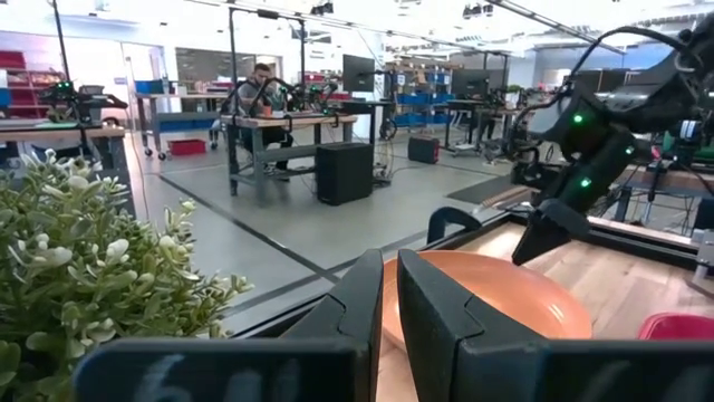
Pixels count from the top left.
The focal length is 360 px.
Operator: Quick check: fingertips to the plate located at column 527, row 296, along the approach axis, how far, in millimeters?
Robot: 306 mm.
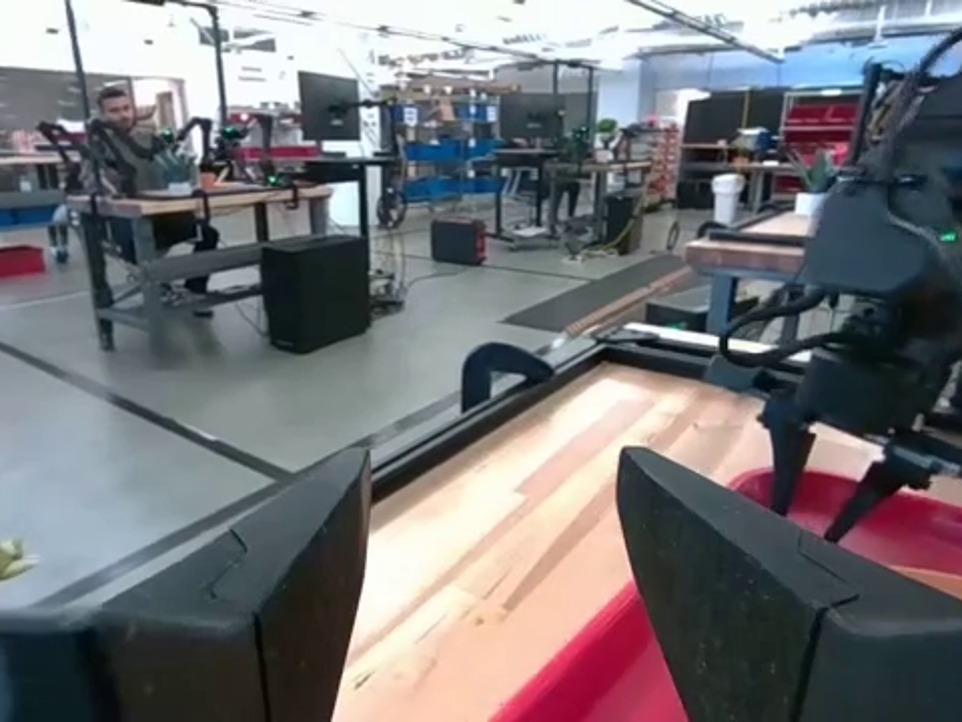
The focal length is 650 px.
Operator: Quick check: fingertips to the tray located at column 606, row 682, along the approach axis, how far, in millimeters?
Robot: 145 mm.
